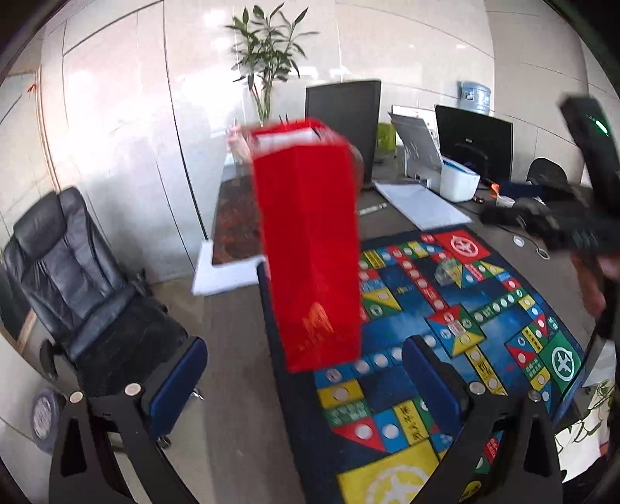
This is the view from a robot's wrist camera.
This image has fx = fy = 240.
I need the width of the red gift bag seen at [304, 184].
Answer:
approximately 8.7cm
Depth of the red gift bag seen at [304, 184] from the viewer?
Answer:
approximately 18.5cm
